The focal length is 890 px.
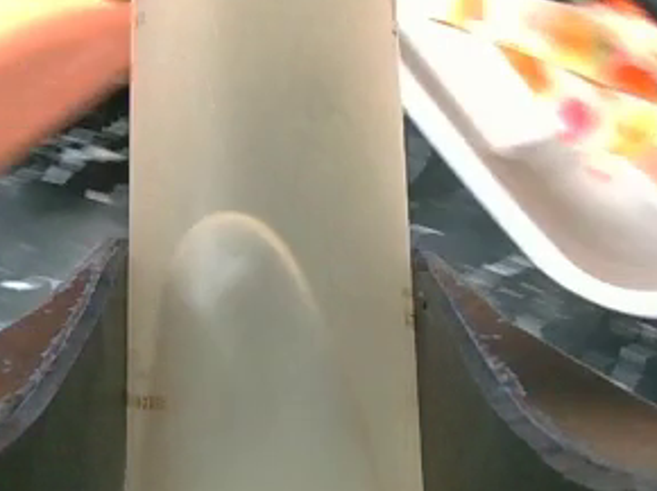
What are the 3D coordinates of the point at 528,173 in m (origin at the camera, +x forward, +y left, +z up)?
(0.415, -0.093, 0.034)

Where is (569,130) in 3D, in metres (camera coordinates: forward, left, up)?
(0.379, -0.102, 0.050)

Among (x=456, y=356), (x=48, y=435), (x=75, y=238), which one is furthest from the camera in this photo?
(x=75, y=238)

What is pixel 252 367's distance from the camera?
11.4cm

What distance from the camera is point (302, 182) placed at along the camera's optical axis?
0.386 feet

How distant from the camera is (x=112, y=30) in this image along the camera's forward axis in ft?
1.03

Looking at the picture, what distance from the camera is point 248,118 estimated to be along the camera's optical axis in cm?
11.8

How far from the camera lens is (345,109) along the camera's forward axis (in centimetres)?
12.2

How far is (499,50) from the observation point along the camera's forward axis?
375 mm

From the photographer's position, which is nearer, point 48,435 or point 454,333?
point 48,435

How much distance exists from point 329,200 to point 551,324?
34.7cm

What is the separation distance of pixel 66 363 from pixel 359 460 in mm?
41

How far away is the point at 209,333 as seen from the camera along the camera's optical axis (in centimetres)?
11.6

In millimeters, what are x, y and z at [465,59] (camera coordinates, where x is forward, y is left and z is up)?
(408, -63, 86)

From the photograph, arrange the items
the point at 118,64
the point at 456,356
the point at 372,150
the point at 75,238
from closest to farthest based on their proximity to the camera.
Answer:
the point at 456,356, the point at 372,150, the point at 118,64, the point at 75,238

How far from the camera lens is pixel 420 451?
0.12 metres

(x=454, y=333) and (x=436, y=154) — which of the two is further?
(x=436, y=154)

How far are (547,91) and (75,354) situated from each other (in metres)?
0.31

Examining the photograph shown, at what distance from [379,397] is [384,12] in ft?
0.18

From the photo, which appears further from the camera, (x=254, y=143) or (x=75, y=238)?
(x=75, y=238)

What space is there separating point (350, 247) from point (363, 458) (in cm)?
2.7

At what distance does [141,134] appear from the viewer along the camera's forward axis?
126mm
